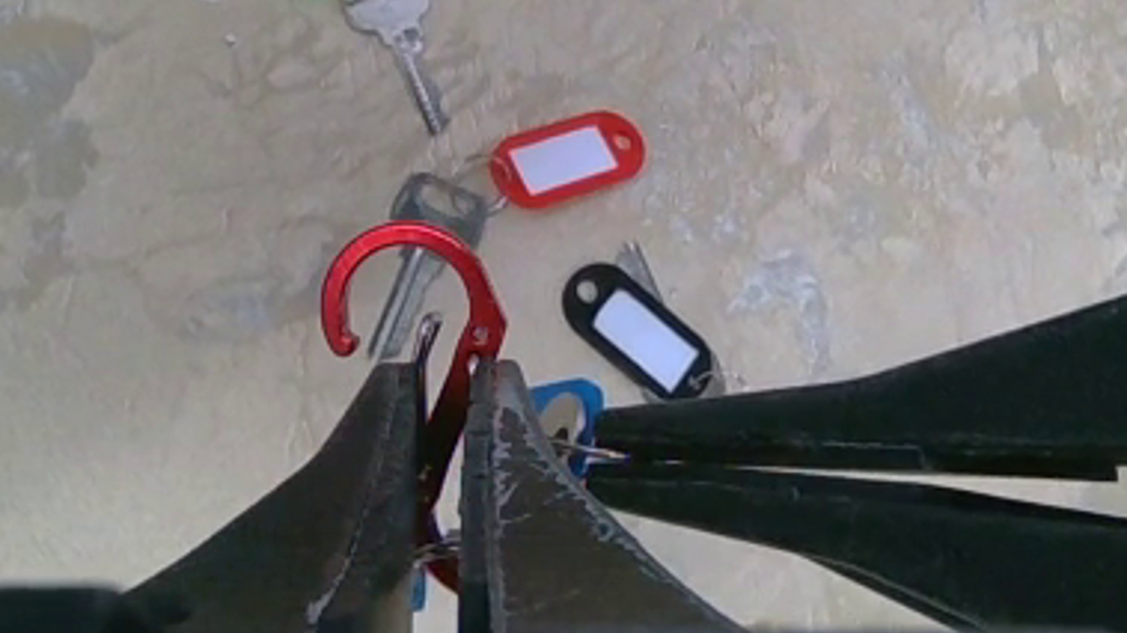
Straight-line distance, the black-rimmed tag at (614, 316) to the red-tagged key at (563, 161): 0.04 m.
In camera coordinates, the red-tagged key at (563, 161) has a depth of 0.32 m.
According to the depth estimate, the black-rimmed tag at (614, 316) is 0.32 m from the camera.
